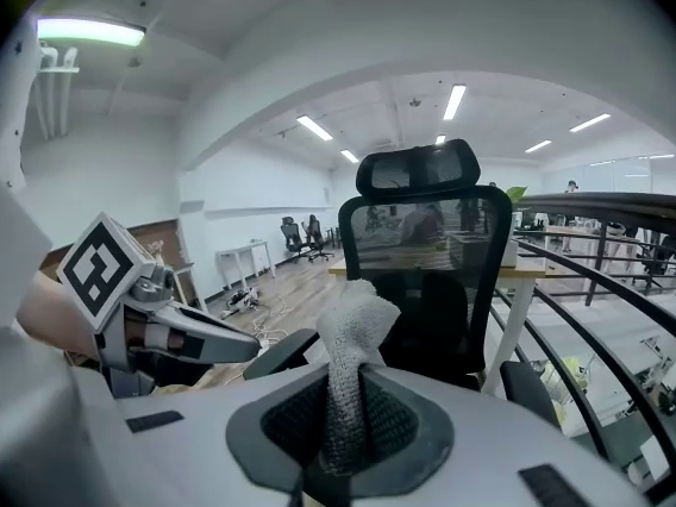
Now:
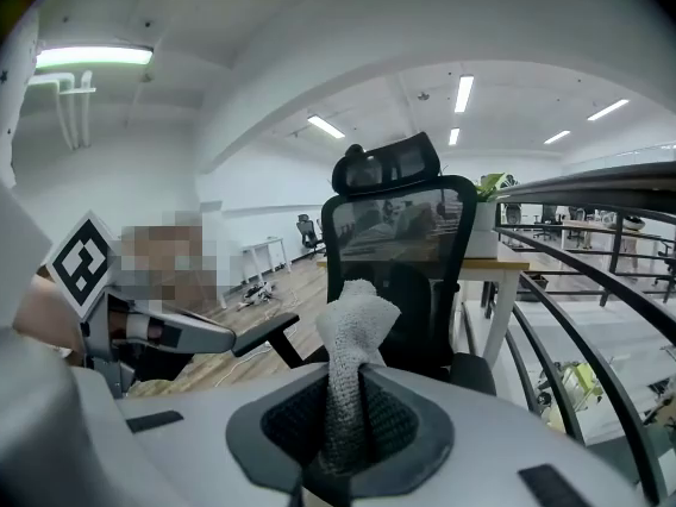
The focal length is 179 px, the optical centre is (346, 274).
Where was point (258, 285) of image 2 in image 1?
[243, 291]
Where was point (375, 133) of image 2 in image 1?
[361, 137]
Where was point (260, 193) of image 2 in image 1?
[243, 194]
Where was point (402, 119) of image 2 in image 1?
[389, 124]
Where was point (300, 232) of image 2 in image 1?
[284, 235]
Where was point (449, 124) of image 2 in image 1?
[435, 131]
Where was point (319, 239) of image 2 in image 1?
[304, 243]
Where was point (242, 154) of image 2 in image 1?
[226, 152]
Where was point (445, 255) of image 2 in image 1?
[478, 264]
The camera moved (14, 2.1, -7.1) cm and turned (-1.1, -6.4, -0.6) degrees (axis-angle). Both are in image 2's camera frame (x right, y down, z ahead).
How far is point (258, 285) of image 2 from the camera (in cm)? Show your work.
Match in image 1: (243, 291)
Lens distortion: too large to triangulate
Depth by eye ≈ 255.9 cm
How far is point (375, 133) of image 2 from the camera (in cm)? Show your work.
Match in image 1: (361, 137)
Lens distortion: too large to triangulate
Depth by eye ≈ 429.5 cm
